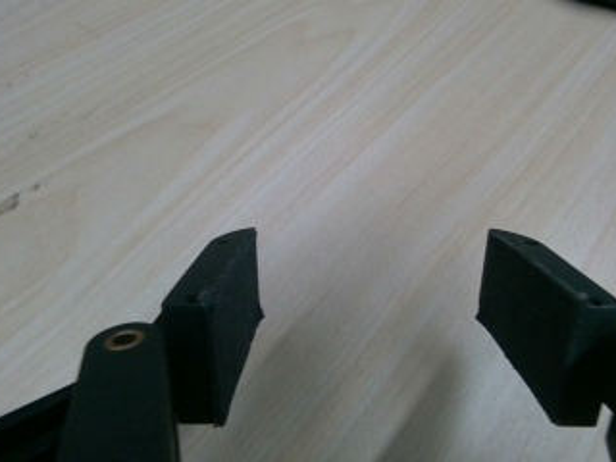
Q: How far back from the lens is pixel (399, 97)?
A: Around 170mm
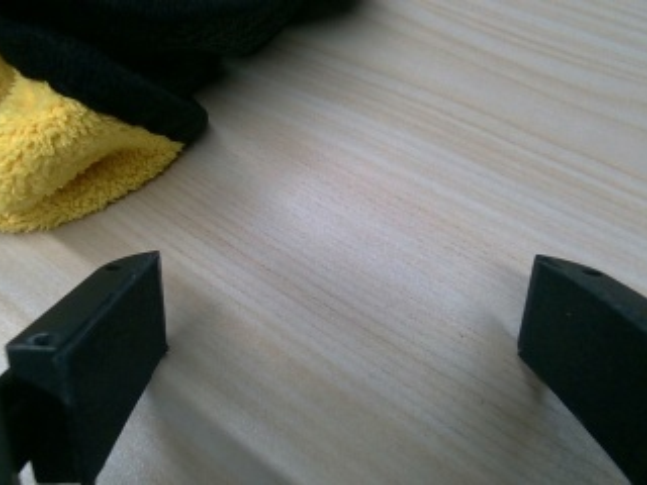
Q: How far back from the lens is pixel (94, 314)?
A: Around 62mm
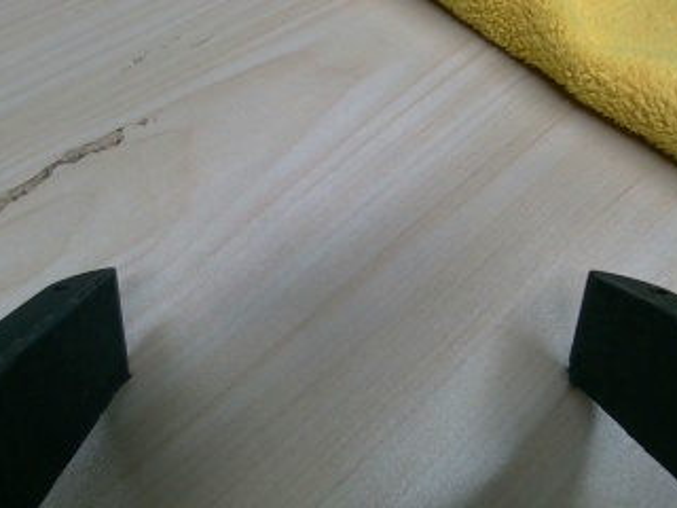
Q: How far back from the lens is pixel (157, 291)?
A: Around 104mm
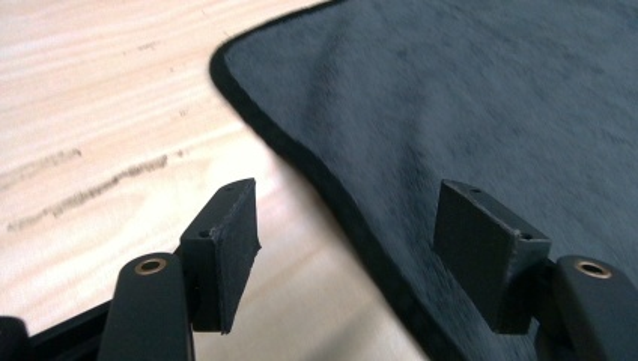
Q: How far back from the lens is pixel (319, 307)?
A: Around 121mm
